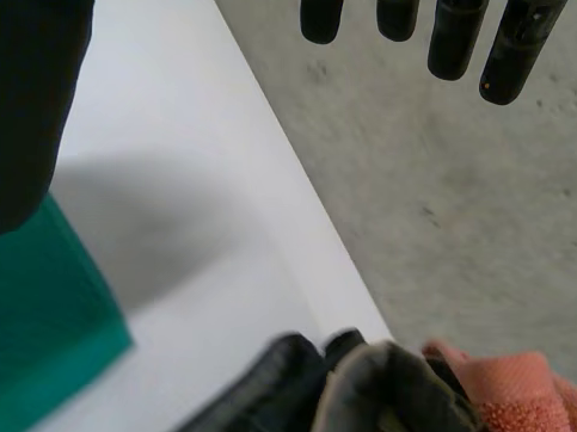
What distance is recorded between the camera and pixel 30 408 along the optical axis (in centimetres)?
17.6

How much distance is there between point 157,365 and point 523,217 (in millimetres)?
427

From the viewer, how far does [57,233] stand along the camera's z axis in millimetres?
219

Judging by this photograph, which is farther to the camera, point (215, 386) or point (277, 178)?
point (277, 178)

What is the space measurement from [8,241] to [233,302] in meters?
0.150

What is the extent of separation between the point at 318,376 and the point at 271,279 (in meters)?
0.121

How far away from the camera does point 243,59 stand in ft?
1.853

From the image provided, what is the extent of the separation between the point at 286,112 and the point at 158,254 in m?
0.341

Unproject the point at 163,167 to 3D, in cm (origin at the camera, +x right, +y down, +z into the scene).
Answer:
(-8.3, -3.2, 31.3)

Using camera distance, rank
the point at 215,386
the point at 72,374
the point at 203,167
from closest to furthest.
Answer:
the point at 72,374 → the point at 215,386 → the point at 203,167

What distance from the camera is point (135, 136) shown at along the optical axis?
302 millimetres

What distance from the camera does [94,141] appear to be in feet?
0.880

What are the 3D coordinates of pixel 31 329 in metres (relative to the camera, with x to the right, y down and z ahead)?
(-0.102, 0.045, 0.189)

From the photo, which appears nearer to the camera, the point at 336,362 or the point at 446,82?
the point at 336,362

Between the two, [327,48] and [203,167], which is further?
[327,48]

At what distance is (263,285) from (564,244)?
0.348m

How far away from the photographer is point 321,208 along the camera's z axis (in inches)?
22.38

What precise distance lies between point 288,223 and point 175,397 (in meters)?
0.241

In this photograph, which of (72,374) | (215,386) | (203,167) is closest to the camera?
(72,374)

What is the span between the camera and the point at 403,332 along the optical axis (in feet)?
1.905

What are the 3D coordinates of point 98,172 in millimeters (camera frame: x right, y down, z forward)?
(-104, -24, 259)

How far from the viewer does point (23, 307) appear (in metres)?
0.190

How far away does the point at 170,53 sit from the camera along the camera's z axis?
398 mm
